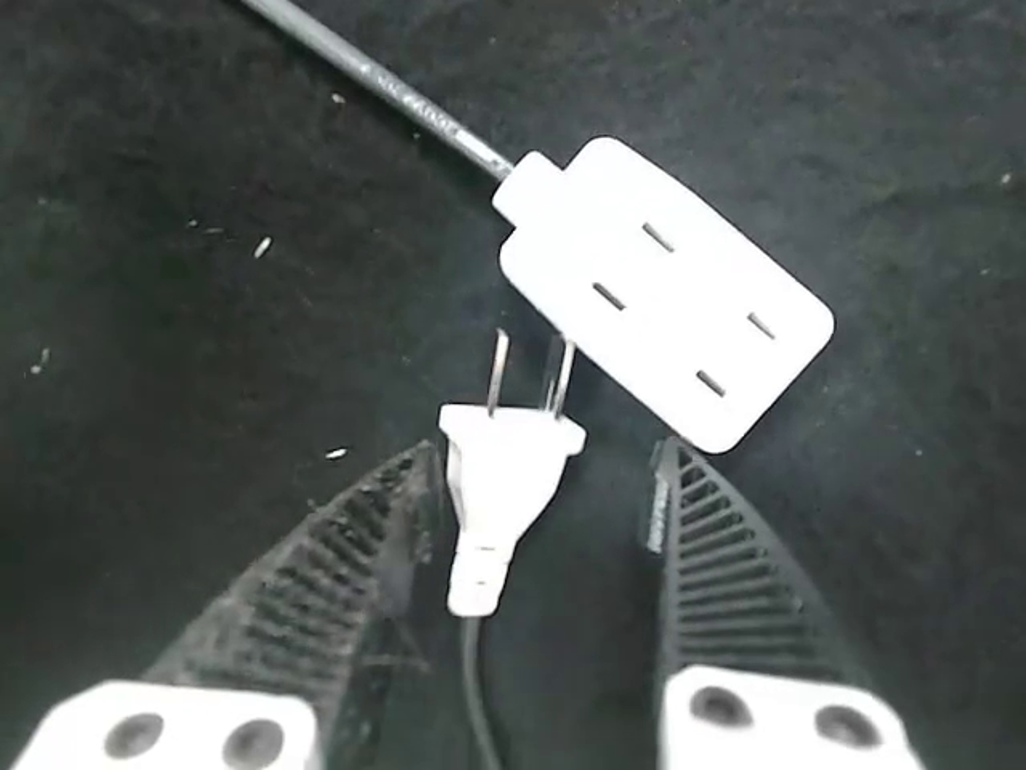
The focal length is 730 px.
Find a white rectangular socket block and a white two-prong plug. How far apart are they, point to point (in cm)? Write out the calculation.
White rectangular socket block: at (667, 297), depth ≈ 11.6 cm
White two-prong plug: at (510, 453), depth ≈ 12.4 cm
Gap across the image ≈ 3.6 cm
Depth gap = 12.4 - 11.6 = 0.8 cm
Total distance = √(gap across the image² + depth gap²) = √(3.6² + 0.8²) = 3.7 cm
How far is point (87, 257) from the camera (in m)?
0.138
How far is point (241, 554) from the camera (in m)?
0.140
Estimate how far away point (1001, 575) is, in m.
0.135
